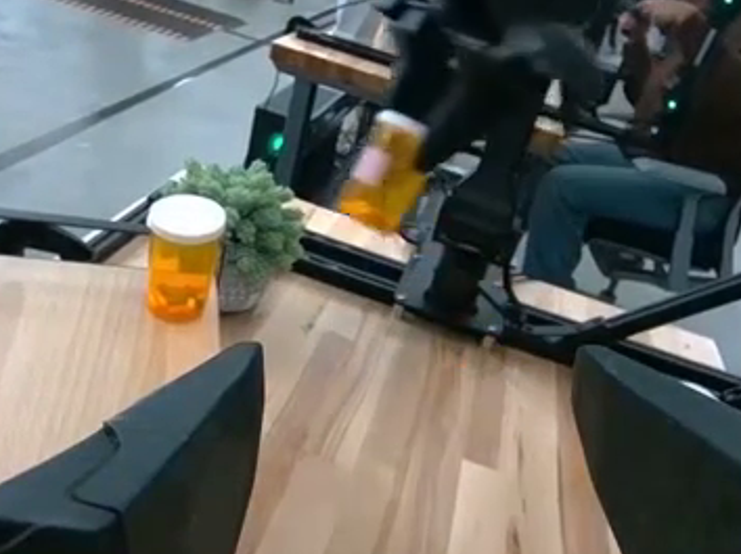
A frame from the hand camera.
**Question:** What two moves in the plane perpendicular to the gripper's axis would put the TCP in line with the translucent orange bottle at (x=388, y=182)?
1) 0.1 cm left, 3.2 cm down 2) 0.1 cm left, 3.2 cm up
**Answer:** 1

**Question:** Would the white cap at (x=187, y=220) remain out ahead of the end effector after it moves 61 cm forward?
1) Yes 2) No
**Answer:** 2

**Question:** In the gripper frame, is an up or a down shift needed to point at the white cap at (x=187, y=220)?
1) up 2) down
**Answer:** 2

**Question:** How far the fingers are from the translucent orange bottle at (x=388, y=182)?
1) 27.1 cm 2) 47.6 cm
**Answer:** 1

